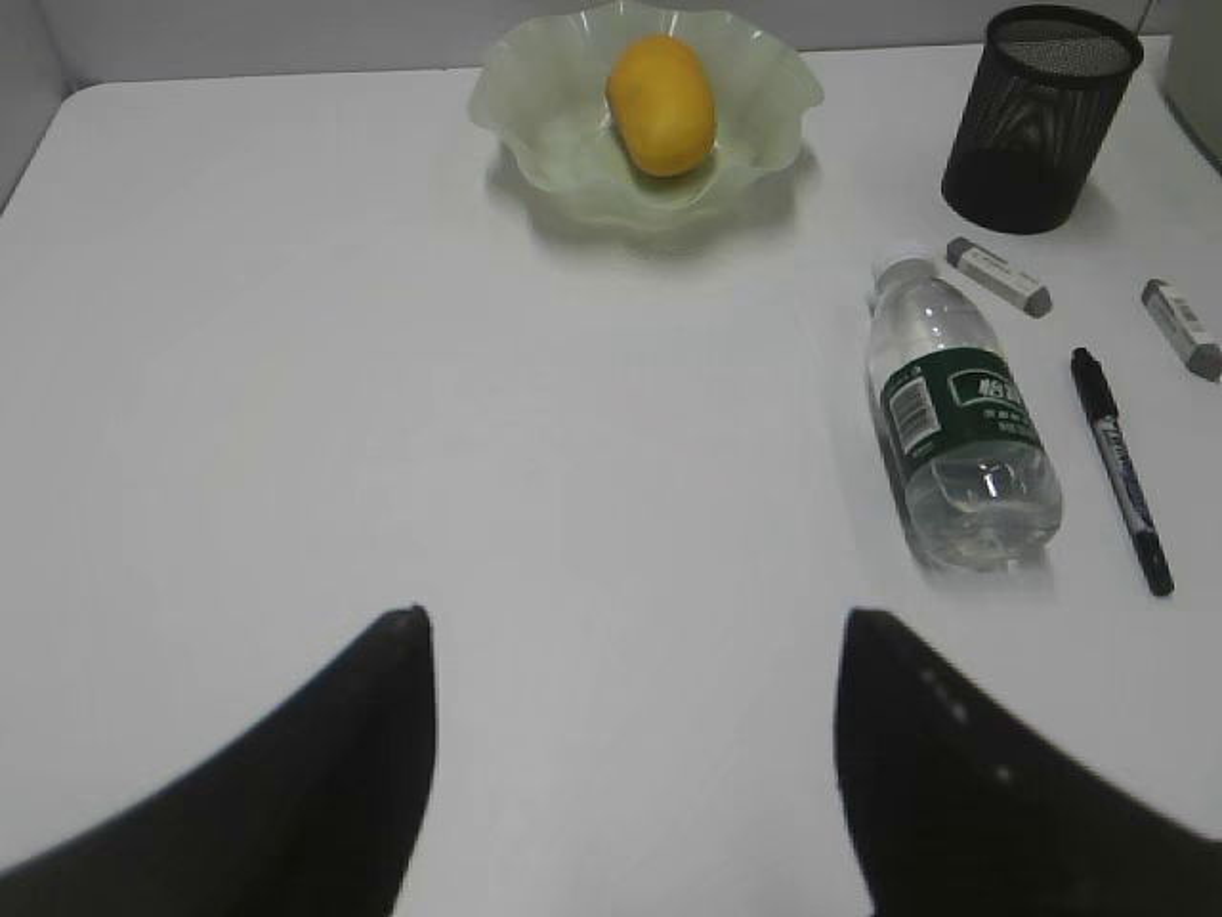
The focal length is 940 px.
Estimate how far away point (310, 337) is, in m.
0.497
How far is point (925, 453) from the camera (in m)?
0.394
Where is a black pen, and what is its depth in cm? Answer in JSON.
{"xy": [1089, 373], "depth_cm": 46.9}
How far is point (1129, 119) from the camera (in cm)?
64.1
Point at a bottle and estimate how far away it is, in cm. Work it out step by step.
Position in the image: (982, 491)
Edges: (887, 431), (1011, 377)
Span in pixels = √((1011 - 887)² + (431 - 377)²) = 135 px
Actual span ≈ 5.6 cm
Depth = focal length · actual span / span in pixels = 940 · 5.6 / 135 = 39.0 cm
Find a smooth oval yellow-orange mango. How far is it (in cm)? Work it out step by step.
Position in the image: (659, 94)
Edges: (616, 125), (709, 85)
Span in pixels = √((709 - 616)² + (125 - 85)²) = 101 px
Actual span ≈ 6.1 cm
Depth = focal length · actual span / span in pixels = 940 · 6.1 / 101 = 56.8 cm
